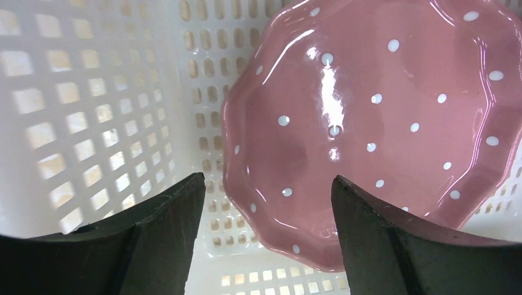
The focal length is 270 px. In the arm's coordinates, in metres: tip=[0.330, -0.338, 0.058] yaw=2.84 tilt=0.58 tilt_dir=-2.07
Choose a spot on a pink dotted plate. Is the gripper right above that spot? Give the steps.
Pink dotted plate: pixel (374, 98)
Going straight down, the gripper lands at: (259, 162)
Error right in the image: about 0.074 m
Error up in the image: about 0.043 m
Image right, in the arm's axes = (cos(yaw), sin(yaw)) = (cos(2.84), sin(2.84)) = (-0.955, 0.297)
Image up, in the arm's axes = (-sin(yaw), cos(yaw)) = (-0.297, -0.955)
Move = error right * image right + error up * image up = 0.074 * (-0.955, 0.297) + 0.043 * (-0.297, -0.955) = (-0.083, -0.019) m
New position = tip + move = (0.330, -0.338) + (-0.083, -0.019) = (0.247, -0.357) m
Length of the move = sqrt((-0.083)^2 + (-0.019)^2) = 0.085 m
Lined up (within 0.02 m)? 0.085 >= 0.02, so no
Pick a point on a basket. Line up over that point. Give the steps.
Basket: pixel (122, 67)
Going straight down, the gripper lands at: (259, 162)
Error right in the image: about -0.082 m
Error up in the image: about 0.061 m
Image right, in the arm's axes = (cos(yaw), sin(yaw)) = (cos(2.84), sin(2.84)) = (-0.955, 0.297)
Image up, in the arm's axes = (-sin(yaw), cos(yaw)) = (-0.297, -0.955)
Move = error right * image right + error up * image up = -0.082 * (-0.955, 0.297) + 0.061 * (-0.297, -0.955) = (0.060, -0.083) m
New position = tip + move = (0.330, -0.338) + (0.060, -0.083) = (0.390, -0.421) m
Length of the move = sqrt(0.060^2 + (-0.083)^2) = 0.102 m
Lined up before moving (within 0.02 m)? 0.102 >= 0.02, so no
